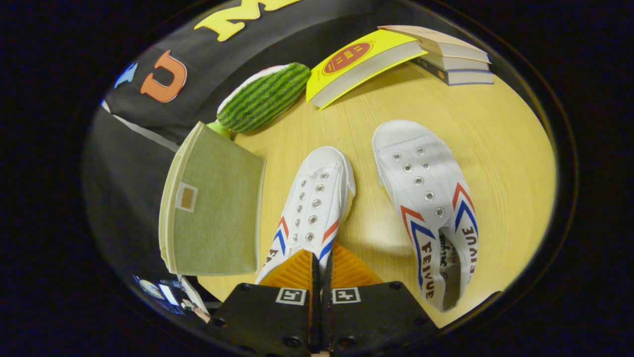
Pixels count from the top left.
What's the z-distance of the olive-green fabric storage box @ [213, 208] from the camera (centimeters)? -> I'd estimate 20.4 cm.
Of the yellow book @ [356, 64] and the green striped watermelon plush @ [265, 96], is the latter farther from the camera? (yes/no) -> yes
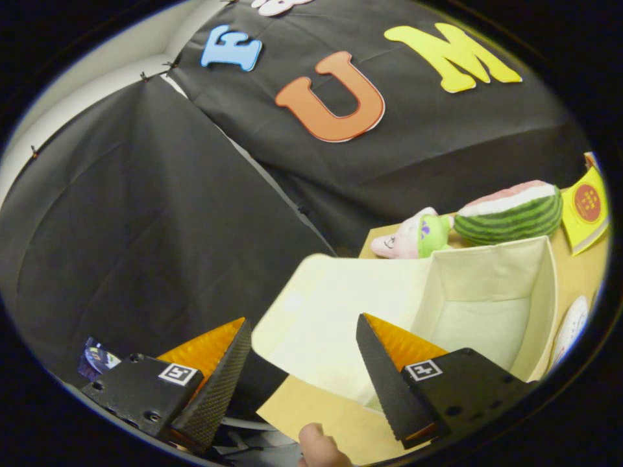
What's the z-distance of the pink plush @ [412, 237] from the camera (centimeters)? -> I'd estimate 45.7 cm.
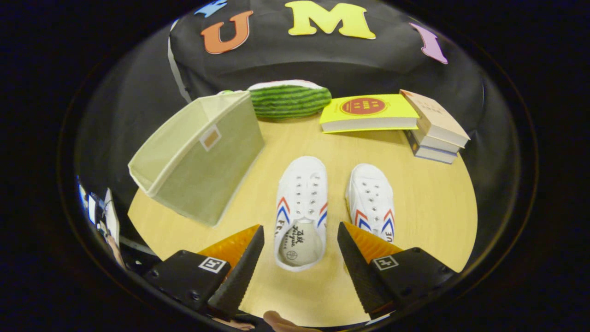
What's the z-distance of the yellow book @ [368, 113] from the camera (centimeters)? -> I'd estimate 33.7 cm.
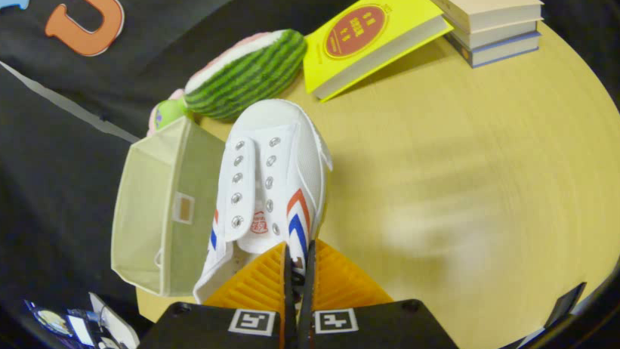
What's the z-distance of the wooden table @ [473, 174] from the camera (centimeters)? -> I'd estimate 26.6 cm.
